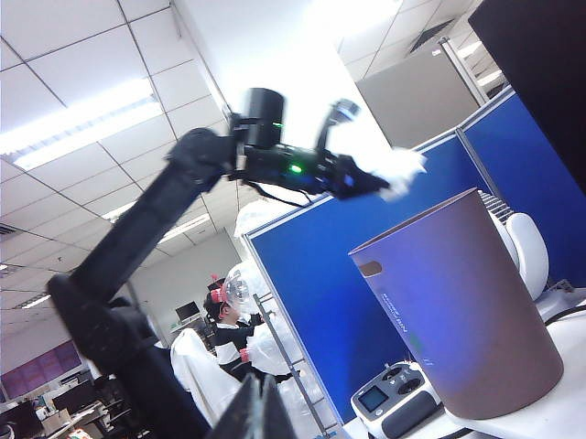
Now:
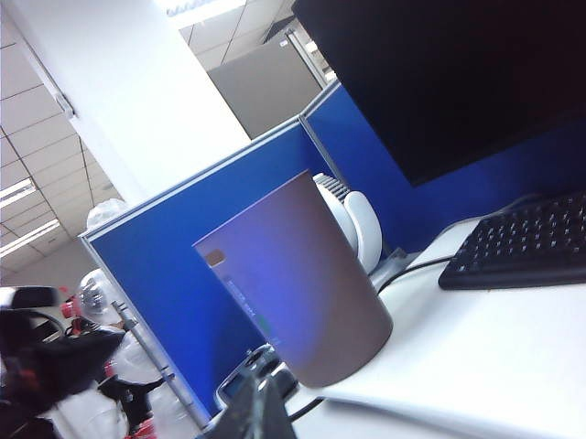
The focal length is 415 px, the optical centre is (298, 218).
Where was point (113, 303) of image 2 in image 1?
[254, 295]
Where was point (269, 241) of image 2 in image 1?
[432, 259]
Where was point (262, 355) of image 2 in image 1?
[401, 371]
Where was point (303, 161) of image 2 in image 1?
[458, 176]
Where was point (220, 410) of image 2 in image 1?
[354, 417]
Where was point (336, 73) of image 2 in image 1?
[513, 85]
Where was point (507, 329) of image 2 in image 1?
out of view
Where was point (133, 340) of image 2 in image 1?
[268, 332]
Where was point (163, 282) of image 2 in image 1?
[309, 283]
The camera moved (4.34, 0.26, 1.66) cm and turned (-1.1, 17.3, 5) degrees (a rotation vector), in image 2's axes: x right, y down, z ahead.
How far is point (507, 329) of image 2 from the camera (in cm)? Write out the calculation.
In image 1: out of view, so can't triangulate
Depth by eye ≈ 43.4 cm
